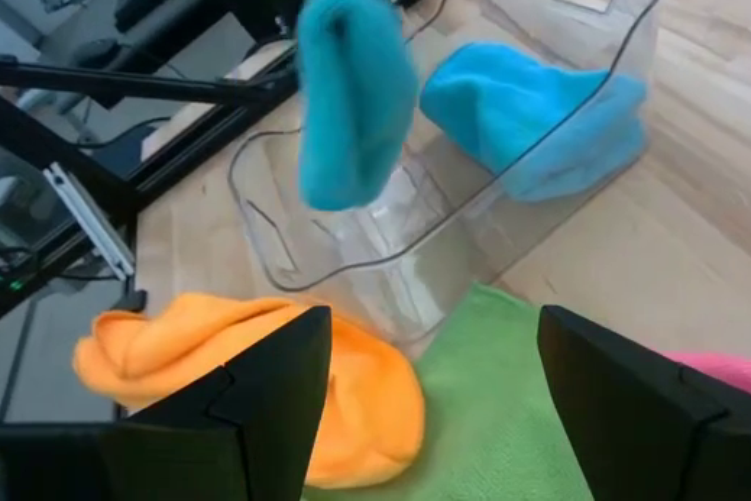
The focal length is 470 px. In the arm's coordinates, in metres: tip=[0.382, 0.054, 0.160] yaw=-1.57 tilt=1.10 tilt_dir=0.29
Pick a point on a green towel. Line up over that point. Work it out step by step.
Green towel: pixel (497, 456)
Where the gripper would land: (586, 470)
Error right in the picture: about -0.028 m
Error up in the picture: about -0.002 m
Picture right, in the arm's axes = (cos(yaw), sin(yaw)) = (cos(-1.57), sin(-1.57)) = (0.001, -1.000)
Picture up, in the arm's axes = (-sin(yaw), cos(yaw)) = (1.000, 0.001)
Move = error right * picture right + error up * picture up = -0.028 * (0.001, -1.000) + (-0.002) * (1.000, 0.001) = (-0.002, 0.028) m
Goal = tip + move = (0.382, 0.054) + (-0.002, 0.028) = (0.380, 0.082) m
Length of the move = sqrt((-0.002)^2 + 0.028^2) = 0.028 m
Already lined up (within 0.02 m)? 0.028 >= 0.02, so no
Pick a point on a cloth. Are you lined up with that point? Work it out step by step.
Cloth: pixel (497, 97)
Where the gripper would land: (586, 470)
Error right in the picture: about 0.005 m, after correcting for the viewing angle (in raw pixels, the point is left of the landing spot)
Error up in the picture: about 0.217 m
Picture right, in the arm's axes = (cos(yaw), sin(yaw)) = (cos(-1.57), sin(-1.57)) = (0.001, -1.000)
Picture up, in the arm's axes = (-sin(yaw), cos(yaw)) = (1.000, 0.001)
Move = error right * picture right + error up * picture up = 0.005 * (0.001, -1.000) + 0.217 * (1.000, 0.001) = (0.217, -0.005) m
Goal = tip + move = (0.382, 0.054) + (0.217, -0.005) = (0.599, 0.049) m
Length of the move = sqrt(0.217^2 + (-0.005)^2) = 0.217 m
Lined up (within 0.02 m)? 0.217 >= 0.02, so no
